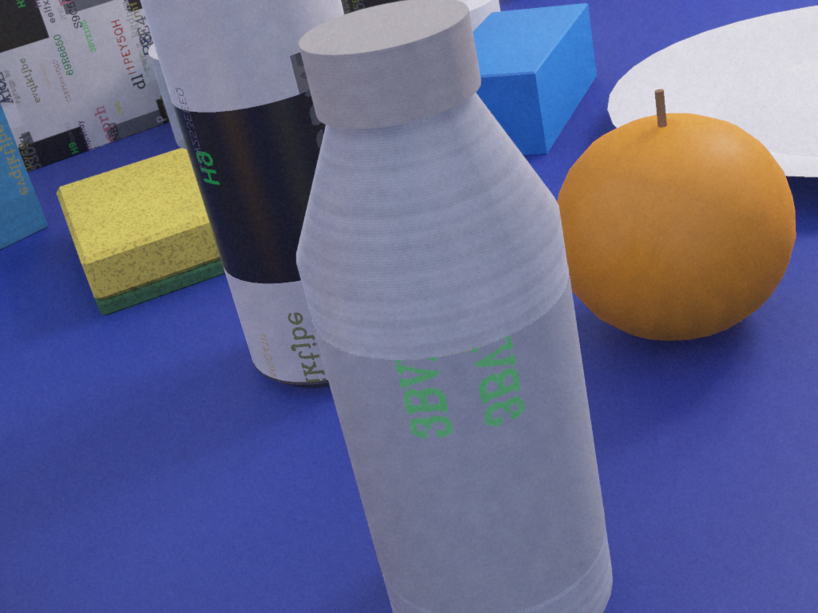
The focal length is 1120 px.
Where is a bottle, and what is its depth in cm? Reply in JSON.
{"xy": [447, 325], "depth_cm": 19.4}
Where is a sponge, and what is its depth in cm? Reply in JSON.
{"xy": [140, 231], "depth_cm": 41.9}
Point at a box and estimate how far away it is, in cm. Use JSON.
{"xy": [535, 70], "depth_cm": 45.4}
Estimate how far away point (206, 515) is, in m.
0.299
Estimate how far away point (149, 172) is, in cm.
47.6
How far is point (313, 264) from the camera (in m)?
0.202
